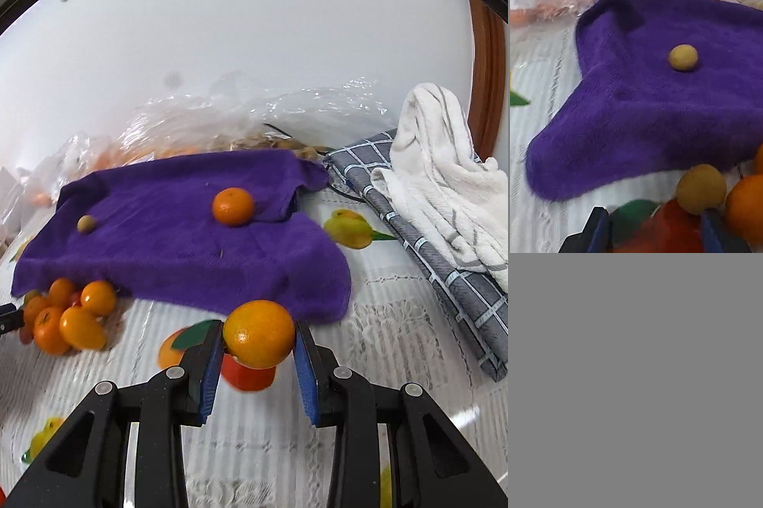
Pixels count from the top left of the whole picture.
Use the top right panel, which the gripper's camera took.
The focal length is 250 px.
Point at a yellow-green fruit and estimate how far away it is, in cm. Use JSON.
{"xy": [700, 188], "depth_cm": 12.4}
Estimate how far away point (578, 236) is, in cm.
9.2
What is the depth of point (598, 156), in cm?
13.4
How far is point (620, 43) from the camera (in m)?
0.187
